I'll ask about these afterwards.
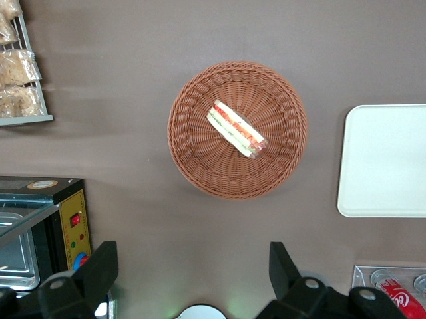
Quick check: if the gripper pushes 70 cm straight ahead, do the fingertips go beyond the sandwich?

yes

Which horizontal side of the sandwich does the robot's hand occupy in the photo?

left

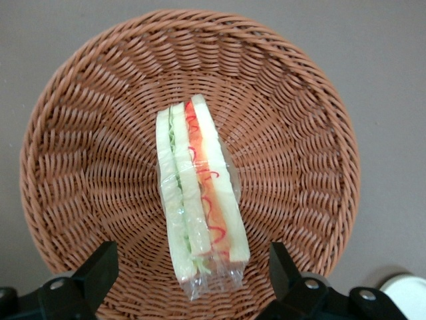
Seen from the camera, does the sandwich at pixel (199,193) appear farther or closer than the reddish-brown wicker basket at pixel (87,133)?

closer

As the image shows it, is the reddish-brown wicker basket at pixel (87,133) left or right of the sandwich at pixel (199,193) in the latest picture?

left

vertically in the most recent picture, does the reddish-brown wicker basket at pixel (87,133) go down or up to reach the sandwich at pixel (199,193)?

down

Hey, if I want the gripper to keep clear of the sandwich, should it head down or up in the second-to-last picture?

down

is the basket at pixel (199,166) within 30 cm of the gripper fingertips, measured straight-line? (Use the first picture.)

no

